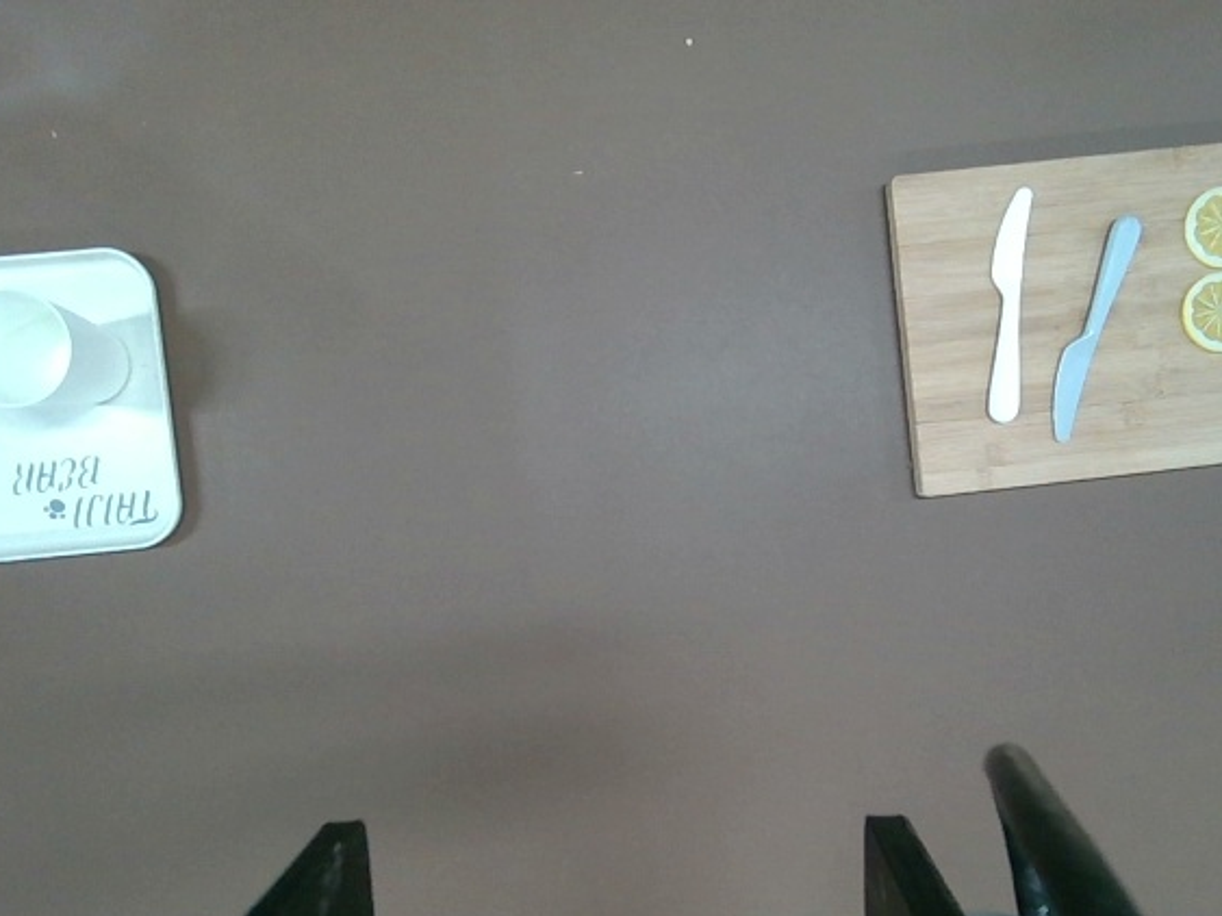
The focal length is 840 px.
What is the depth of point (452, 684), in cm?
63.6
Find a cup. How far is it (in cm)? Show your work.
Location: (27, 350)
Opposite edges: (51, 302), (51, 404)
Apparent size = 404 − 302 = 102 px
Physical size ≈ 6.8 cm
Depth = focal length × physical size ÷ apparent size = 840 × 6.8 ÷ 102 = 56.0 cm
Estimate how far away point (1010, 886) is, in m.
0.655
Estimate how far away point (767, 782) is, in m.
0.646
